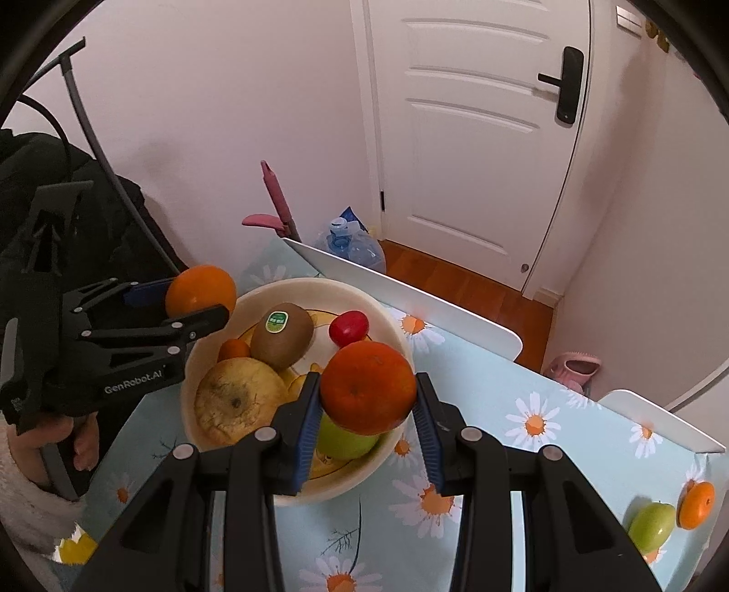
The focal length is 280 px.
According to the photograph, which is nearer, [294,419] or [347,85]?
[294,419]

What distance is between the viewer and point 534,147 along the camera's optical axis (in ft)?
2.26

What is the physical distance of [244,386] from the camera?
0.550 feet

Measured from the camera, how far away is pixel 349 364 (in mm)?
104

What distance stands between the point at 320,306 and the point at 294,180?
73.7cm

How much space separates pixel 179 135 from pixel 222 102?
143mm

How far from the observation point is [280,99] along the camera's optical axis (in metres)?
0.62

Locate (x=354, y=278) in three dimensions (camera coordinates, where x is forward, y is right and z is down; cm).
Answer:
(27.5, -1.1, -3.2)

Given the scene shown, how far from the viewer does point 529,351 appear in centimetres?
101.5

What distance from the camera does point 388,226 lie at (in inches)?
54.53

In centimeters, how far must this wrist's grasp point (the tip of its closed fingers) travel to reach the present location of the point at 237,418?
9.4

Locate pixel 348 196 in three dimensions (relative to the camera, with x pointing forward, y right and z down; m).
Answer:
(1.130, -0.072, -0.492)

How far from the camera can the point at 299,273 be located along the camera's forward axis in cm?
29.2

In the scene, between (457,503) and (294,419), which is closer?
(294,419)

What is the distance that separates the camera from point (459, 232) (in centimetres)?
116.1

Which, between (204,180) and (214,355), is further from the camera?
(204,180)

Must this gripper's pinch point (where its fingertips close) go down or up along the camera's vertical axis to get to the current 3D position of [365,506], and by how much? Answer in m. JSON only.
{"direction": "down", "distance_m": 0.109}

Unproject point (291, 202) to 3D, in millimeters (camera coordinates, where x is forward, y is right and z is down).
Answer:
(879, -250, -366)

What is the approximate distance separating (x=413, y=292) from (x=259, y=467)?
20.2cm

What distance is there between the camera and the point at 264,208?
31.03 inches

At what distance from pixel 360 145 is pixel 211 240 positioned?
73.0cm

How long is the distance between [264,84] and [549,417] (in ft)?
2.99

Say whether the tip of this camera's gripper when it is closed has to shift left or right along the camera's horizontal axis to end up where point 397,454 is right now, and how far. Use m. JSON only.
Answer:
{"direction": "right", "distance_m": 0.024}

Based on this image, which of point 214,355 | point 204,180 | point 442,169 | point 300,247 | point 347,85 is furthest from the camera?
point 442,169

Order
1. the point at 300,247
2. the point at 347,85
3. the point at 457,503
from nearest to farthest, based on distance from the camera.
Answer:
the point at 457,503
the point at 300,247
the point at 347,85

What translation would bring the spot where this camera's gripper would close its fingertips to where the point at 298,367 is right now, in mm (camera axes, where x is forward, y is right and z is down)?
(109, -60, 14)

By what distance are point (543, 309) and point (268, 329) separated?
128.4cm
